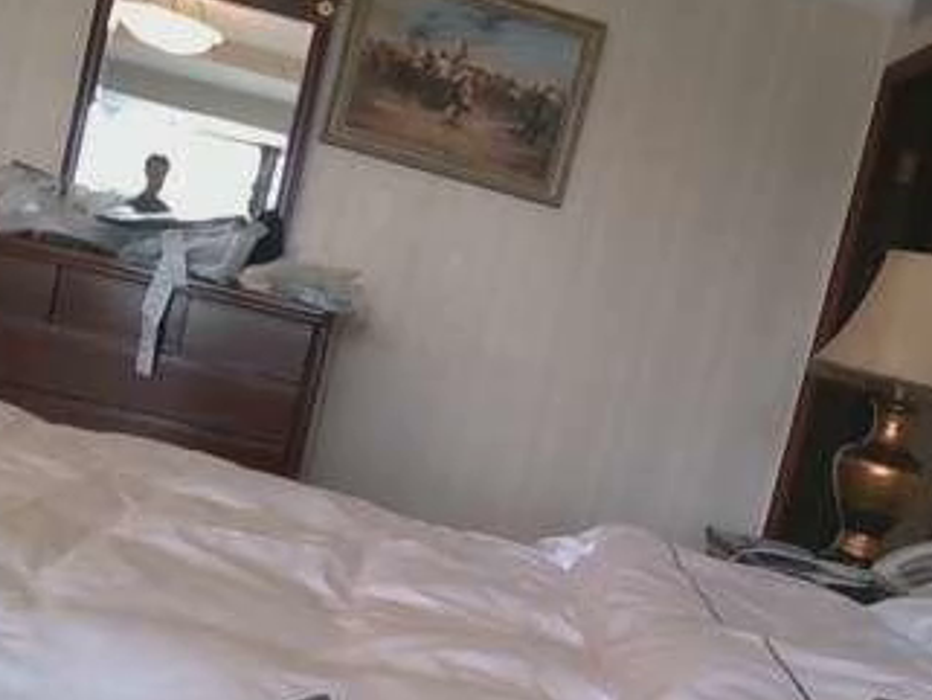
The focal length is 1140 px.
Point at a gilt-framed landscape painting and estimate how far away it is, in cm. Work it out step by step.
Position in the image: (466, 79)
Endpoints: (346, 46), (583, 114)
Size in the image = √((583 - 346)² + (114 - 46)²) = 247 px
True size ≈ 79.6 cm
Distance from the camera = focal length × true size / size in the image = 1140 × 79.6 / 247 = 367.4 cm
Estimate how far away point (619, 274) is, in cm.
385.4
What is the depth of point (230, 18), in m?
3.563
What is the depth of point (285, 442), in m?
3.297
